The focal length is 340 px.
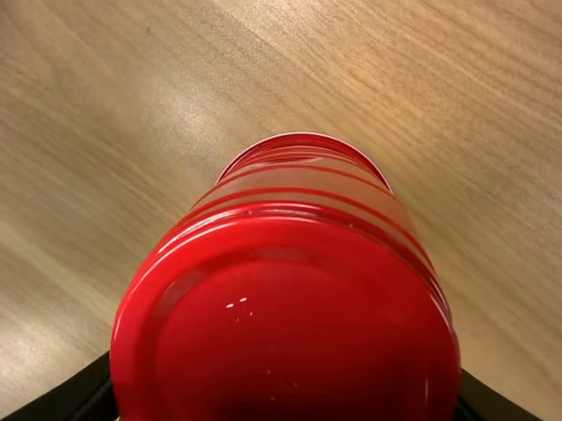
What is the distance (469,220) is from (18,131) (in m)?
0.228

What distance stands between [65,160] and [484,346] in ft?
0.766

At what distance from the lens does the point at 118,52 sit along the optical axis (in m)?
0.161

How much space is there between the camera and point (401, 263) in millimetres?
52

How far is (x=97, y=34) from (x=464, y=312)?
0.734 feet

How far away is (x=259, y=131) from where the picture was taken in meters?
0.162

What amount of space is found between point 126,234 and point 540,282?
0.207 m

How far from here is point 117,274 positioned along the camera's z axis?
7.14 inches

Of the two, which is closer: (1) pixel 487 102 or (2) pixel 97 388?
(2) pixel 97 388

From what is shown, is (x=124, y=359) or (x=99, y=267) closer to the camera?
(x=124, y=359)

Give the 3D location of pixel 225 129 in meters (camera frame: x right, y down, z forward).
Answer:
(-0.024, -0.040, 0.163)

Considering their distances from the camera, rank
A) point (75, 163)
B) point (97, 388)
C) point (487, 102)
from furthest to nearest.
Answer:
point (75, 163), point (487, 102), point (97, 388)

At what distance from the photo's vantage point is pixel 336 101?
15.6 cm

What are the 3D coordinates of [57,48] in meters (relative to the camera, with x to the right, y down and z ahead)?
(-0.105, -0.079, 0.163)

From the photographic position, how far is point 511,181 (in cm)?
15.5

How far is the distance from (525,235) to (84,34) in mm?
230

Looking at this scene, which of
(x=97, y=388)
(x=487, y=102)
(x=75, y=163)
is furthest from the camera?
(x=75, y=163)

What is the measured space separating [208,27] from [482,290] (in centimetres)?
18.1

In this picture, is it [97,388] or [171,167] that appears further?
[171,167]

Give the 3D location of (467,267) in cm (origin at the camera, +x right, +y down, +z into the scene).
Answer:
(9.3, 2.7, 16.4)

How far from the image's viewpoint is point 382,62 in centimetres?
15.1

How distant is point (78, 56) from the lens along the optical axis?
0.163 metres

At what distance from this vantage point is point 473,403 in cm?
5.4
